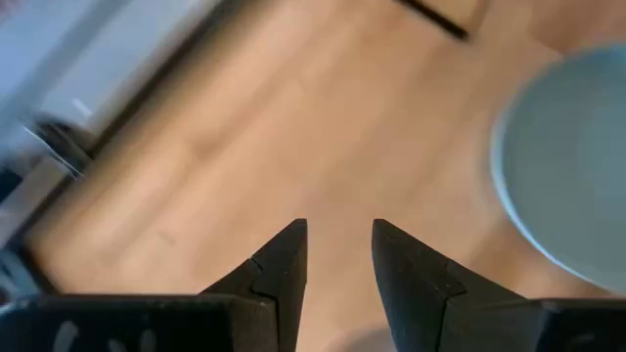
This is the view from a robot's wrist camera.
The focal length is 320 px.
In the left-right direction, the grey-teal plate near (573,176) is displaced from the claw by 193 mm right.
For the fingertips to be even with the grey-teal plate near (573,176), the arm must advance 137 mm.
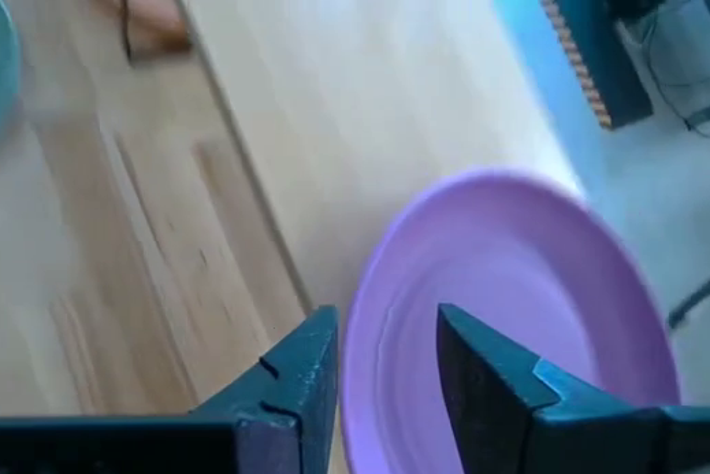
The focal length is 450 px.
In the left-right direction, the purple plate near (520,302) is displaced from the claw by 80 mm right.
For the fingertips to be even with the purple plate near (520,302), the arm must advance 115 mm.
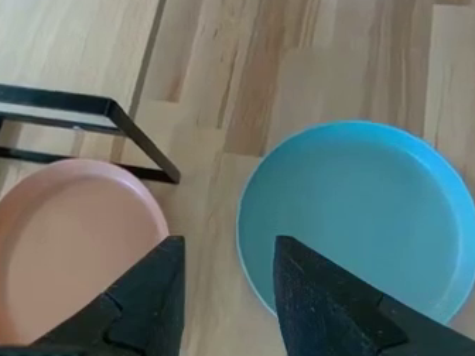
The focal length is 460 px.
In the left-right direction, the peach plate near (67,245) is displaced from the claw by 129 mm left.
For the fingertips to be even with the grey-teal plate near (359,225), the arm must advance 249 mm.
